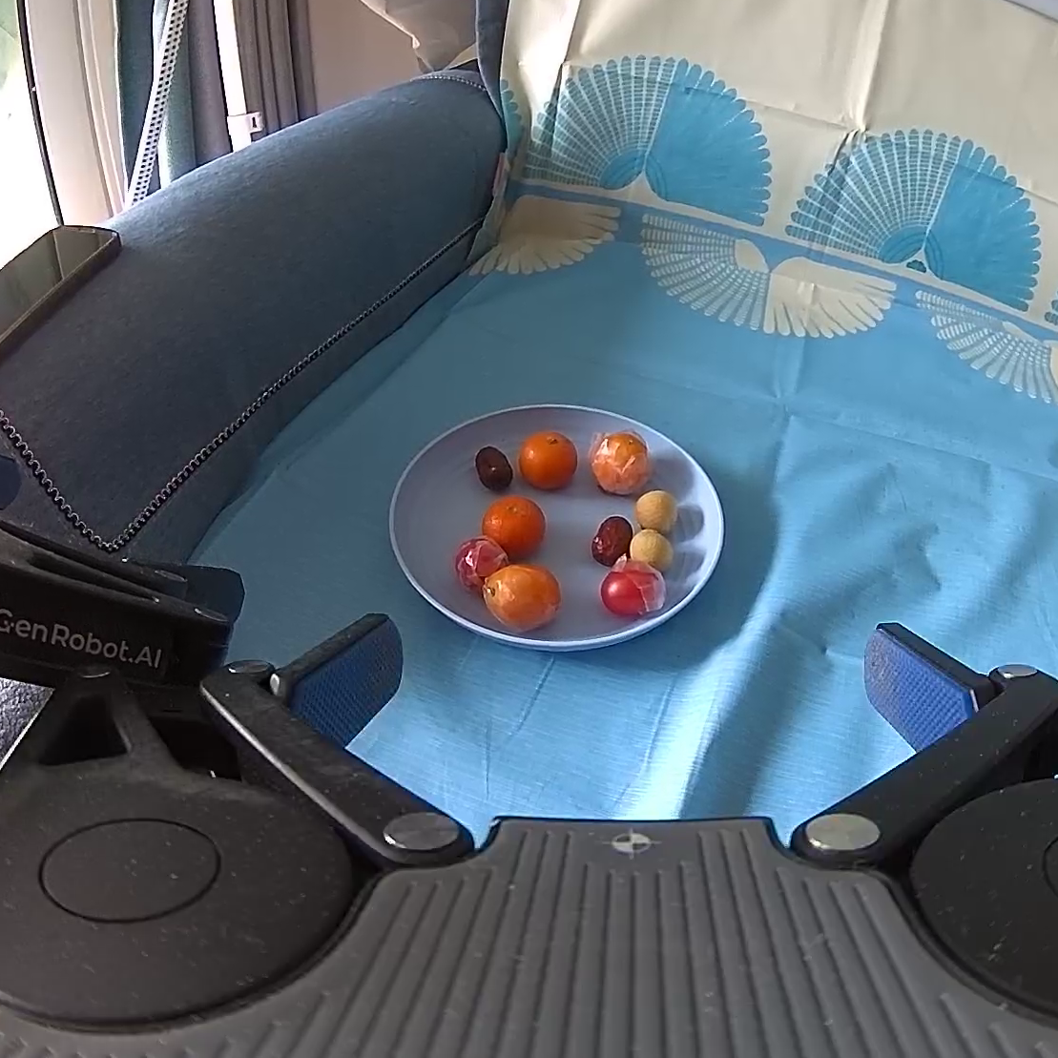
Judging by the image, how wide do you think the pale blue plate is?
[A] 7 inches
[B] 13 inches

[A] 7 inches

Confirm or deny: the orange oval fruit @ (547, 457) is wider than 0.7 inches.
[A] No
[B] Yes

[B] Yes

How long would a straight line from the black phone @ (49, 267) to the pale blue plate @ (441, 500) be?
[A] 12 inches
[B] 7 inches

[A] 12 inches

